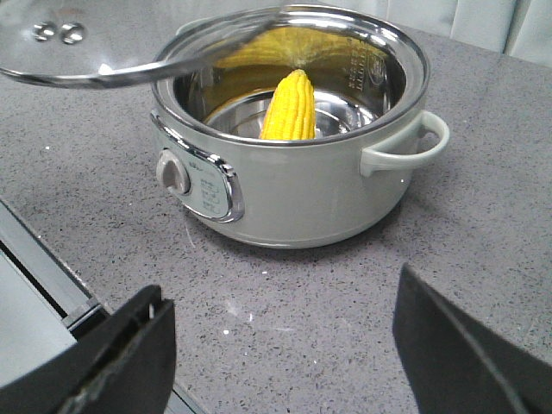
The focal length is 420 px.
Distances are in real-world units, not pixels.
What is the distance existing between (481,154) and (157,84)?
36.0 cm

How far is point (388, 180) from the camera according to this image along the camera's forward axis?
0.35m

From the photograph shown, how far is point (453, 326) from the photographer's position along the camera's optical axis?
0.09 meters

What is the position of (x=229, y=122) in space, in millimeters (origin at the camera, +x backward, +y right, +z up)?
(-472, -48, 83)

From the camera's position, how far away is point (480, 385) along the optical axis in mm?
71

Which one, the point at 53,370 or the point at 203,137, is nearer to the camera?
the point at 53,370

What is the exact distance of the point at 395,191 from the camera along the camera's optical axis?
14.50 inches

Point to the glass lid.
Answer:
[103, 51]

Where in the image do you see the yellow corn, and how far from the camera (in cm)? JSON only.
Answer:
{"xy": [288, 107], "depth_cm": 40.3}

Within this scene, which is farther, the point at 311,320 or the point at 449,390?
the point at 311,320

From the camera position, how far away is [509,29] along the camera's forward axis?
0.62 m

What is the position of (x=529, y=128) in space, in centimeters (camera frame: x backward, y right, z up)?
(-51.6, 30.8, 8.2)

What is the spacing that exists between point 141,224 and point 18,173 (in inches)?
7.17

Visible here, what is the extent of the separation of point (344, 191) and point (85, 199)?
28.9 cm

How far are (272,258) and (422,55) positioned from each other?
8.68 inches

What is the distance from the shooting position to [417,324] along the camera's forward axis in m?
0.10

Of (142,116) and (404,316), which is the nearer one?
(404,316)

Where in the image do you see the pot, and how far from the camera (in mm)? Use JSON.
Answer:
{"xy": [293, 197], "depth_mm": 324}

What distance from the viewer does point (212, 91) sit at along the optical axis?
1.490 feet

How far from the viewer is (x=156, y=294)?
105mm
